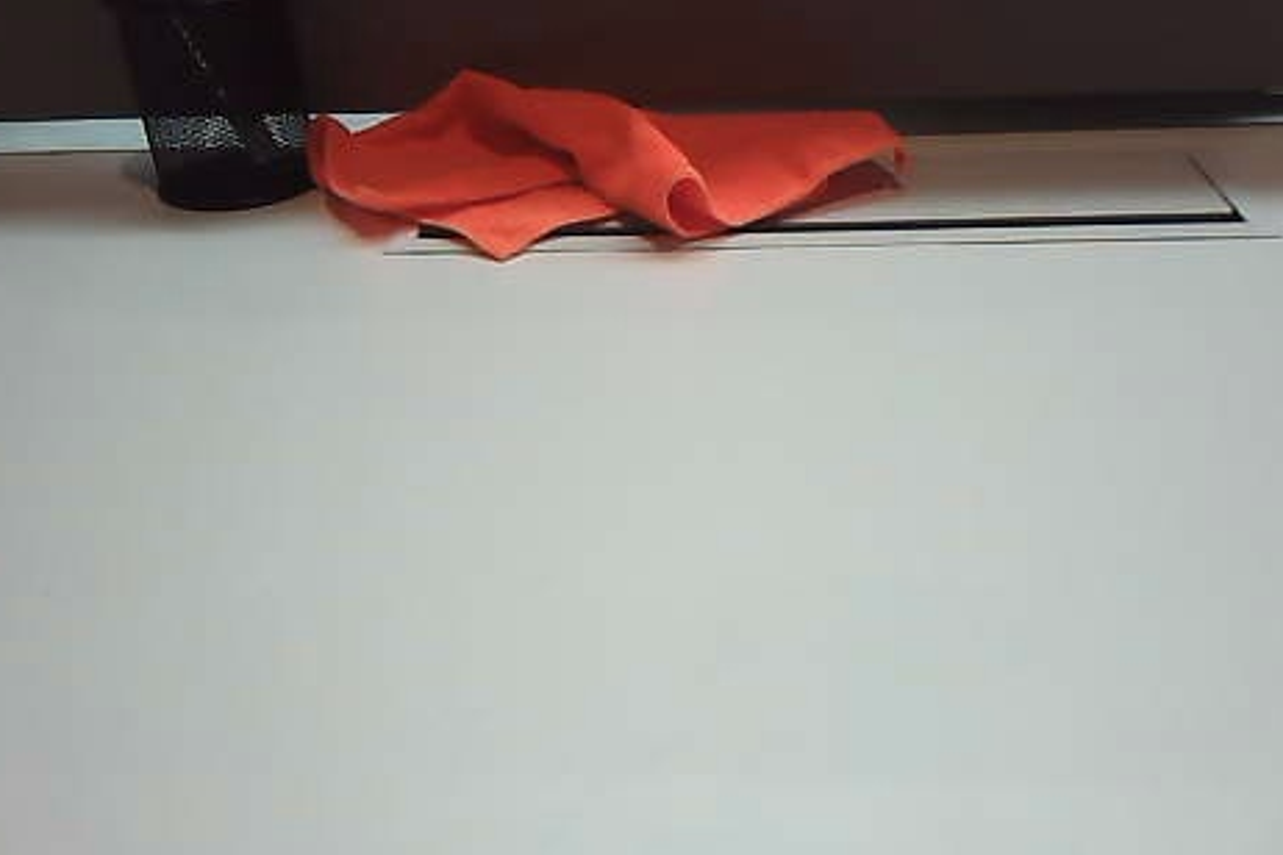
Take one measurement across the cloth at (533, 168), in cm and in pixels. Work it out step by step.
True size ≈ 25.6 cm
Opposite edges: (308, 145), (805, 197)
Size in pixels = √((805 − 308)² + (197 − 145)²) = 500 px
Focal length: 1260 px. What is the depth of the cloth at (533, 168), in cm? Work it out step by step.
Depth = focal length × true size ÷ size in pixels = 1260 × 25.6 ÷ 500 = 64.5 cm
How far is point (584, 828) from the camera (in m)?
0.29
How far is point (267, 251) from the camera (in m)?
0.59
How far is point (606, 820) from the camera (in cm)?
28.8
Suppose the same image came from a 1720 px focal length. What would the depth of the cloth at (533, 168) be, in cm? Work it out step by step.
Depth = focal length × true size ÷ size in pixels = 1720 × 25.6 ÷ 500 = 88.1 cm
